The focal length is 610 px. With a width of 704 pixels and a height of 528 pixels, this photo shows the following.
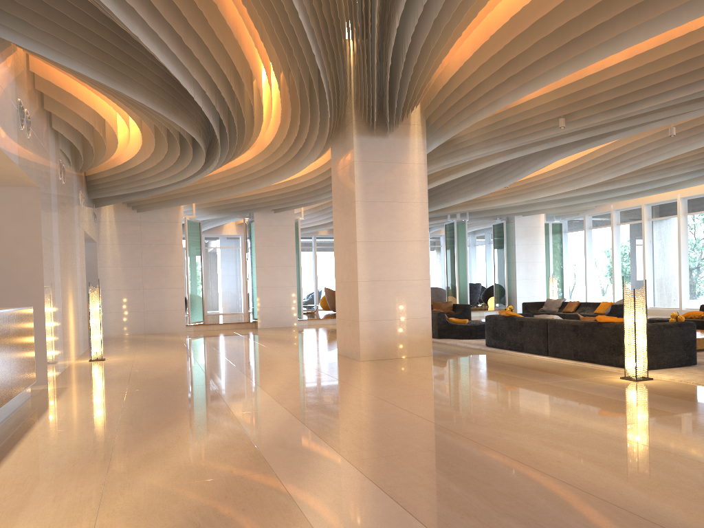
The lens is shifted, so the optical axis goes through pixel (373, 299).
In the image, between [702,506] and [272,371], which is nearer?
[702,506]

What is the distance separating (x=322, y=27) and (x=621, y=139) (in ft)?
27.4

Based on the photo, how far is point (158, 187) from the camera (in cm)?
1426

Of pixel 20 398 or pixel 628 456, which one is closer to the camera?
pixel 628 456

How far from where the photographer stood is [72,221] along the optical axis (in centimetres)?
1140

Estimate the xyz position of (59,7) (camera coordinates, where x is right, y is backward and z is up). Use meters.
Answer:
(-2.93, -5.70, 2.73)

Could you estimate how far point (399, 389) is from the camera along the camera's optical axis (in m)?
6.84

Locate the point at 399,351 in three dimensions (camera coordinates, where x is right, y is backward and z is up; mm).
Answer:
(427, -9767, -840)

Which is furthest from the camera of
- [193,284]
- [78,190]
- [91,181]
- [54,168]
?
[193,284]

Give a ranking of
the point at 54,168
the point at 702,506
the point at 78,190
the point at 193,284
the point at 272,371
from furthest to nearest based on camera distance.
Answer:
the point at 193,284 → the point at 78,190 → the point at 54,168 → the point at 272,371 → the point at 702,506

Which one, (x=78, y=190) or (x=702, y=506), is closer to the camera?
(x=702, y=506)

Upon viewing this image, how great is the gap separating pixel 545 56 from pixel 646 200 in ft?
45.0

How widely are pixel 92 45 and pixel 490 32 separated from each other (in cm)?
428

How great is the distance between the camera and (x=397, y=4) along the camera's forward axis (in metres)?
5.32

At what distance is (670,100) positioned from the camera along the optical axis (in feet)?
26.4

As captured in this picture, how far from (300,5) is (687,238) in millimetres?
16089

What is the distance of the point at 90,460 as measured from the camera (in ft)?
14.0

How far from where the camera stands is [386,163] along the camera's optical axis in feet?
31.7

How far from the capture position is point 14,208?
7.91 meters

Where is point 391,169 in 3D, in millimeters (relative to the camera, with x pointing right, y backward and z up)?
(293, -9693, 2062)

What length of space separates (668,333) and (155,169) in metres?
10.2

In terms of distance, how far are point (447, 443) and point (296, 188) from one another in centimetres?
1235

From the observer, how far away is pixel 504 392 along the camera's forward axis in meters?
6.47
